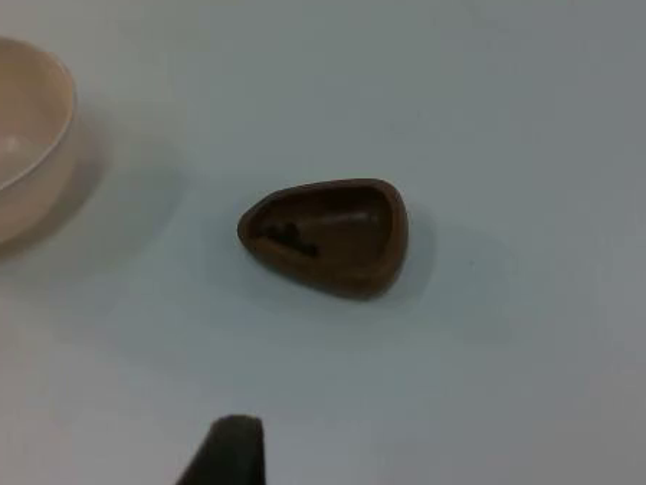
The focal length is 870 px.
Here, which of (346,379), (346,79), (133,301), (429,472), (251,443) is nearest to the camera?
(251,443)

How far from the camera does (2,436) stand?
43.2cm

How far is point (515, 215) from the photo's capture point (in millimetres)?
511

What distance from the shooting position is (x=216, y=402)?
0.44 metres

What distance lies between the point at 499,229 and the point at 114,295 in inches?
8.70

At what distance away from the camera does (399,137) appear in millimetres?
556

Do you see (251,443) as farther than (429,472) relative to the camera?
No

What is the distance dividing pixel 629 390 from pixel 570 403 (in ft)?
0.10

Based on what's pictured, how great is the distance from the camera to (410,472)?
1.348ft

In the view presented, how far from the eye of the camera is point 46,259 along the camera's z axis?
50.4cm

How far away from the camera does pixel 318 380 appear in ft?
1.46

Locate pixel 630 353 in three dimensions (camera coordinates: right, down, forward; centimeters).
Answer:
(15.4, 5.6, 44.7)

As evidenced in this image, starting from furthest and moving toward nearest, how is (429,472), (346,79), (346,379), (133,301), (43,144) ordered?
(346,79) > (43,144) > (133,301) > (346,379) > (429,472)

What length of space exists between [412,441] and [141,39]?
36.7 cm

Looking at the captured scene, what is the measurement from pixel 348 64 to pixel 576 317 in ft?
0.80

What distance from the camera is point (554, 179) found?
1.730 feet

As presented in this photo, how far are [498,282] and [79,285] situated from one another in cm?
23.2

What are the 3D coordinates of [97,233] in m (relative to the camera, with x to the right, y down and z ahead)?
(-0.133, -0.005, 0.515)

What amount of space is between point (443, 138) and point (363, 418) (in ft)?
0.67

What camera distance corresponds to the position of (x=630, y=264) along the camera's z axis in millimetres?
484

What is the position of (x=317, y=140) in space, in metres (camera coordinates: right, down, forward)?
(-0.004, -0.065, 0.559)

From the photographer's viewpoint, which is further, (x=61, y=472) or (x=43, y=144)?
(x=43, y=144)

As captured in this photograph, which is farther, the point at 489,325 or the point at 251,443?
the point at 489,325
